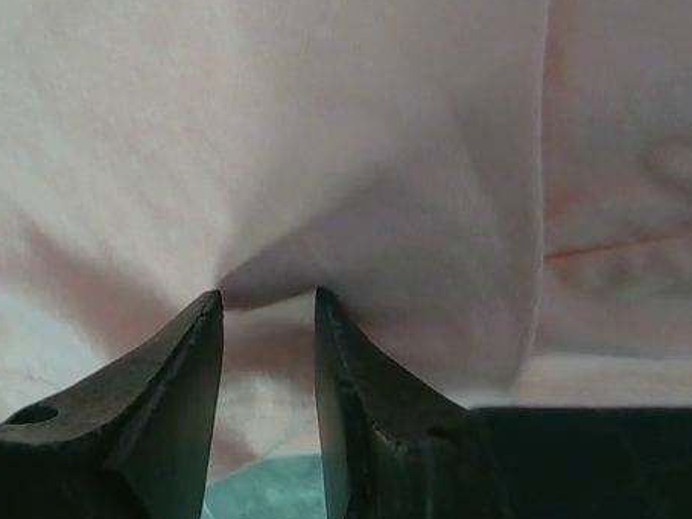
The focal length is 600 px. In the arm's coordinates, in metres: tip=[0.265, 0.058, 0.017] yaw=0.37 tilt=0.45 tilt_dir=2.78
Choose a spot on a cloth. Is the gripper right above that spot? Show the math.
Cloth: at (449, 98)
Where the gripper would land: (278, 288)
Gap right in the image ≈ 0.036 m
Gap up in the image ≈ 0.056 m
Image right, in the arm's axes = (cos(yaw), sin(yaw)) = (cos(0.37), sin(0.37)) = (0.932, 0.362)
Image up, in the arm's axes = (-sin(yaw), cos(yaw)) = (-0.362, 0.932)
Move = gap right × image right + gap up × image up = 0.036 × (0.932, 0.362) + 0.056 × (-0.362, 0.932) = (0.013, 0.065) m
Target = tip + move = (0.265, 0.058) + (0.013, 0.065) = (0.278, 0.123) m
Length of the move = √(0.013² + 0.065²) = 0.066 m
Lined up (within 0.02 m)? 0.066 ≥ 0.02, so no
